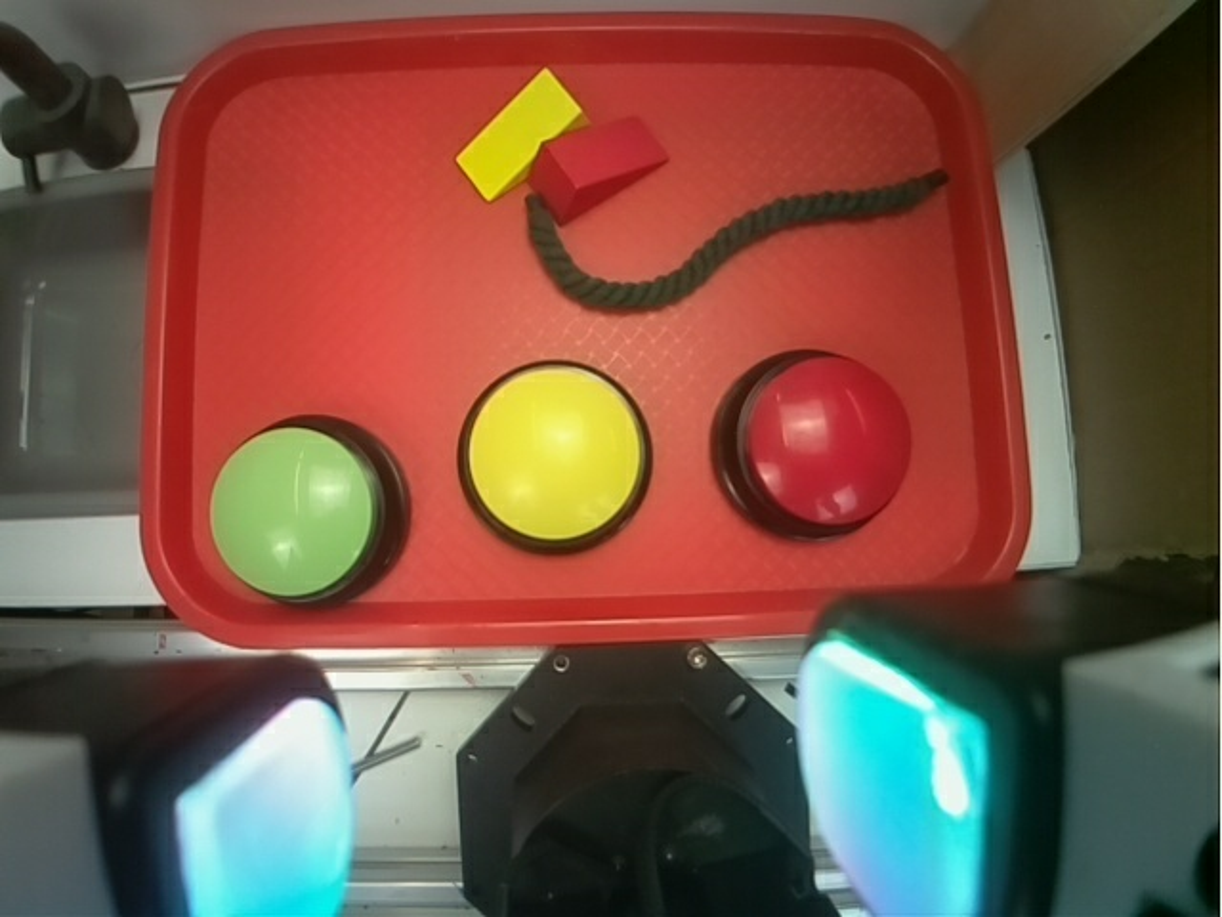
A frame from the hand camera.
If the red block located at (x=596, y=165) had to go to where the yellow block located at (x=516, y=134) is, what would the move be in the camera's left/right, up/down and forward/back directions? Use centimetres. 3.8 cm left, 1.7 cm up, 0.4 cm forward
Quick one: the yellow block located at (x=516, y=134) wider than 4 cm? no
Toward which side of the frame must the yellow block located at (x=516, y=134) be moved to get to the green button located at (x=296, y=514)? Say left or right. left
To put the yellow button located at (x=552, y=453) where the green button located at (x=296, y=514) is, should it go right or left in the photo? left
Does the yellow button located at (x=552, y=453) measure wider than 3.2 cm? yes
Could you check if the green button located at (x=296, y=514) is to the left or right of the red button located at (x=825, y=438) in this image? left
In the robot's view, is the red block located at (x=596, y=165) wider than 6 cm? no
